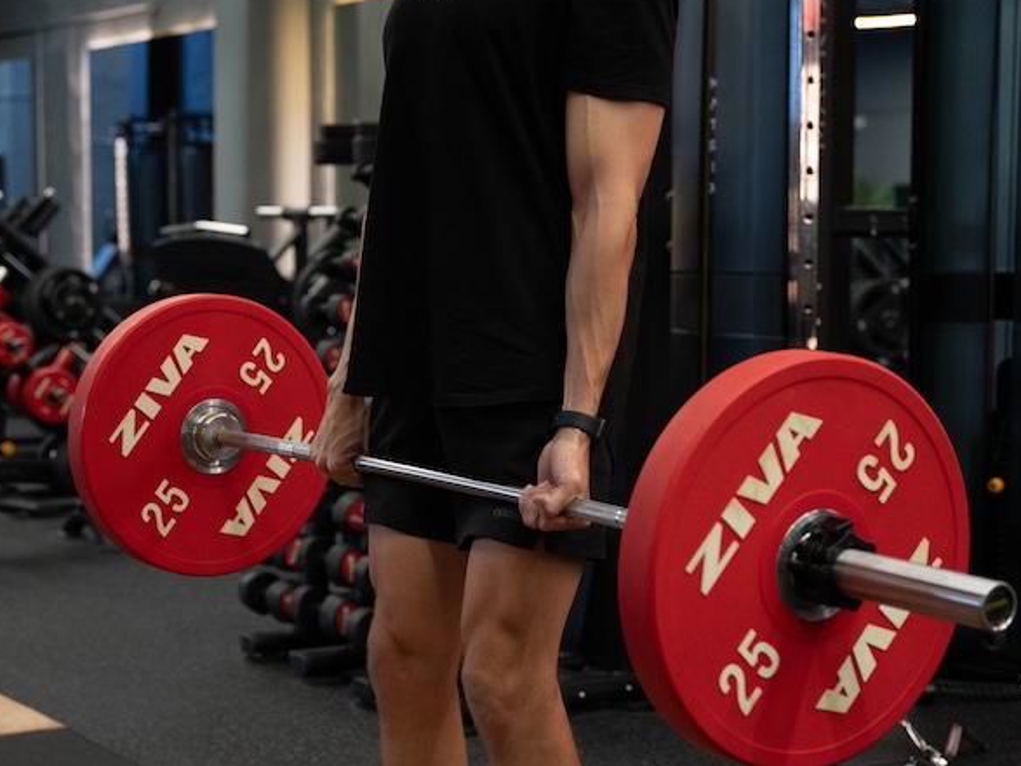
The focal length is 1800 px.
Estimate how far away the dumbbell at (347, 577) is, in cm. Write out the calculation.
Opposite edges: (351, 545), (360, 603)
True size ~ 12.7 cm
Size in pixels = sqrt((360 - 351)**2 + (603 - 545)**2) = 59 px
Distance from the camera = focal length * true size / size in pixels = 1800 * 12.7 / 59 = 387.5 cm
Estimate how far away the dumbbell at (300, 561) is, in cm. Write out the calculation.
Opposite edges: (270, 562), (325, 561)
True size ~ 12.3 cm
Size in pixels = sqrt((325 - 270)**2 + (562 - 561)**2) = 55 px
Distance from the camera = focal length * true size / size in pixels = 1800 * 12.3 / 55 = 402.5 cm
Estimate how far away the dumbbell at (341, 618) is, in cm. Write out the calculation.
Opposite edges: (318, 611), (368, 630)
True size ~ 11.7 cm
Size in pixels = sqrt((368 - 318)**2 + (630 - 611)**2) = 53 px
Distance from the camera = focal length * true size / size in pixels = 1800 * 11.7 / 53 = 397.4 cm
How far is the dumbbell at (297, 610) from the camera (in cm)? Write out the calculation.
Opposite edges: (265, 600), (319, 610)
True size ~ 12.3 cm
Size in pixels = sqrt((319 - 265)**2 + (610 - 600)**2) = 55 px
Distance from the camera = focal length * true size / size in pixels = 1800 * 12.3 / 55 = 402.5 cm
